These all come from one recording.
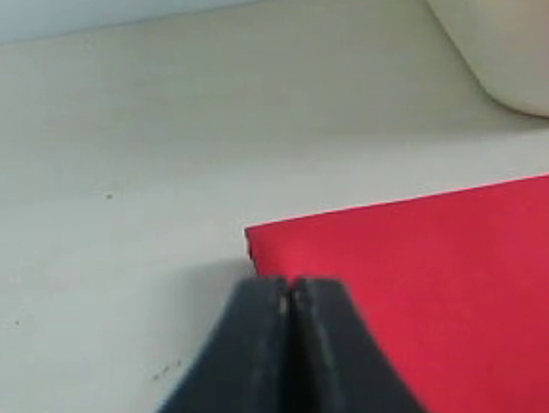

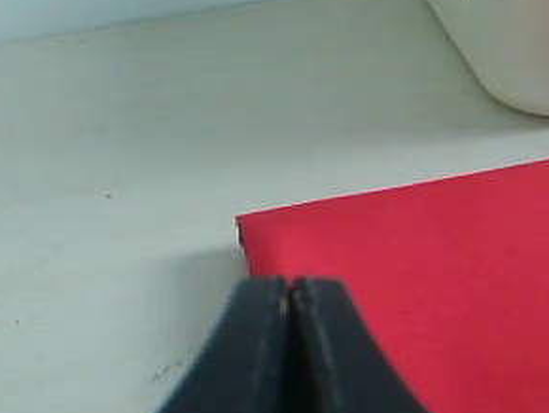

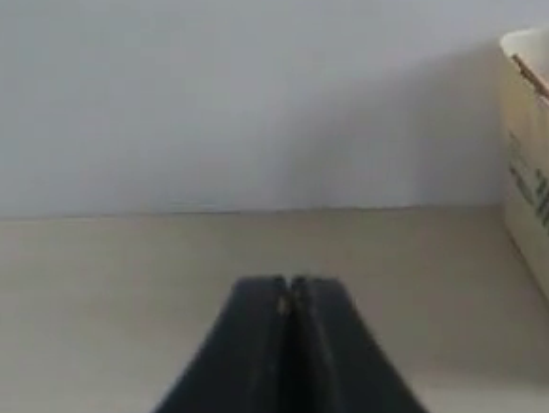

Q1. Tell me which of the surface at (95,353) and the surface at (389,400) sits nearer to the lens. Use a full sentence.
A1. Between the surface at (95,353) and the surface at (389,400), the lens is nearest to the surface at (389,400).

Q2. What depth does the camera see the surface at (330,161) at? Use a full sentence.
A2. In camera coordinates, the surface at (330,161) has a depth of 71.4 cm.

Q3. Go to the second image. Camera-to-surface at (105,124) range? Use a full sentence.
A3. The depth of the surface at (105,124) is 56.3 cm.

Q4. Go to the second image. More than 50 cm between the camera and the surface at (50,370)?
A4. no

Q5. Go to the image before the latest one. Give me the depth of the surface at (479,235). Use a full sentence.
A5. The surface at (479,235) has a depth from the camera of 42.2 cm.

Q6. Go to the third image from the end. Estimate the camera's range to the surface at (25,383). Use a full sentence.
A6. From where the picture was taken, the surface at (25,383) is about 39.4 cm away.

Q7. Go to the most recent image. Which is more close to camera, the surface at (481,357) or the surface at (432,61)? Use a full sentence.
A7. Of the surface at (481,357) and the surface at (432,61), nearest the camera position is the surface at (481,357).

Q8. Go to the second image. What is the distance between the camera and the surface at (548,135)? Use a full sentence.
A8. The estimated depth of the surface at (548,135) from the camera is 49.6 cm.

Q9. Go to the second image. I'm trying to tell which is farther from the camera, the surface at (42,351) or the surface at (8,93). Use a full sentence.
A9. From the camera's viewpoint, the farther of the surface at (42,351) and the surface at (8,93) is the surface at (8,93).

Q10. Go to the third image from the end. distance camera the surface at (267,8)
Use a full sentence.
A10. The camera sees the surface at (267,8) at a depth of 67.5 cm.

